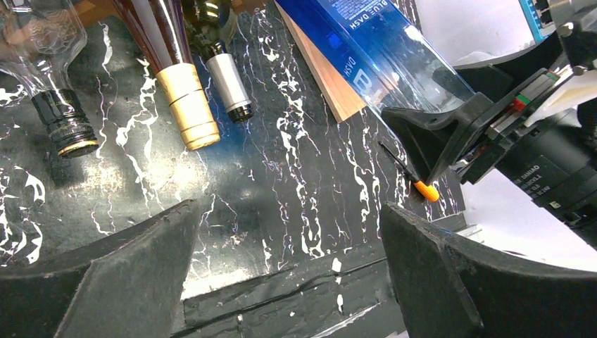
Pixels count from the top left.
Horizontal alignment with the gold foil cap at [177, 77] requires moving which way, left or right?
left
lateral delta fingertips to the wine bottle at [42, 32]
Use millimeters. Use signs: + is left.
185
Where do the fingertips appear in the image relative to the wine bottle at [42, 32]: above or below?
below
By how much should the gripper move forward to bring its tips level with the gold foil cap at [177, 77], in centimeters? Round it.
11
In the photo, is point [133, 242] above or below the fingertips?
below
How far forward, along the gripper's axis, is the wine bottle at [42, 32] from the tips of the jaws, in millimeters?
142
